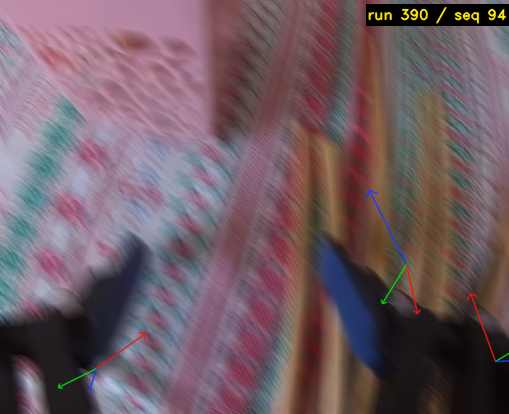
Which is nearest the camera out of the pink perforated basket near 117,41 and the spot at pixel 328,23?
the pink perforated basket near 117,41
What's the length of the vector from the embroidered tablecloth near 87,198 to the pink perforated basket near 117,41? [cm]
approximately 8.4 centimeters
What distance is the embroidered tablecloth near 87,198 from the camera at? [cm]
approximately 12.8 centimeters
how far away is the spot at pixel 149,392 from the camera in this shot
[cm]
approximately 11.4 centimeters
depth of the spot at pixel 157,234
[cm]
approximately 13.0 centimeters
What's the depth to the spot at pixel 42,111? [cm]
approximately 13.2 centimeters
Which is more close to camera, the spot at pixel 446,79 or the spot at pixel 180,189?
the spot at pixel 180,189
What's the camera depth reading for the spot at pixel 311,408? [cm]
approximately 12.1 centimeters
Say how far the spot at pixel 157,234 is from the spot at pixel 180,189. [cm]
approximately 2.3 centimeters
